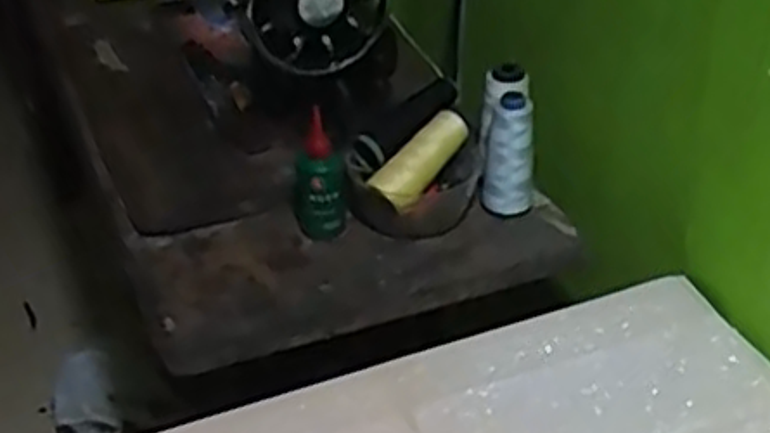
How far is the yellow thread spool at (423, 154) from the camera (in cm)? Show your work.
Edges: (463, 118), (384, 198)
True size ≈ 10.1 cm
Size in the image = √((463 - 384)² + (198 - 118)²) = 112 px
Focal length ≈ 1030 px
Distance = focal length · true size / size in the image = 1030 · 10.1 / 112 = 92.9 cm
